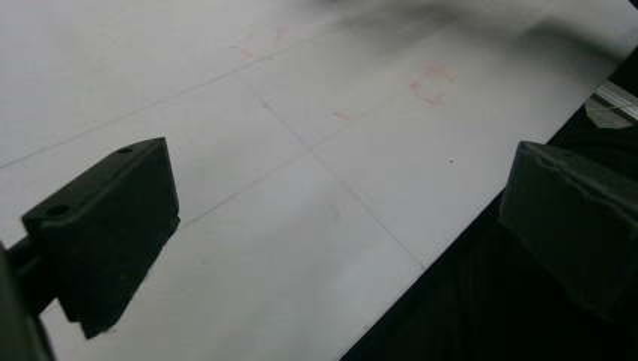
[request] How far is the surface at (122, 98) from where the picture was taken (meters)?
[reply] approx. 0.225 meters
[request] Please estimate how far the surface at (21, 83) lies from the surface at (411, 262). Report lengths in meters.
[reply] approx. 0.281 meters
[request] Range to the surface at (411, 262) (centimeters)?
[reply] approx. 19.6 centimeters
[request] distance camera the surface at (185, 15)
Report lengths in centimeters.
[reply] approx. 28.1 centimeters
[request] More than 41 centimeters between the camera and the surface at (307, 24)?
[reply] no
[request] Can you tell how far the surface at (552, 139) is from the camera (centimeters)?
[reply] approx. 27.6 centimeters
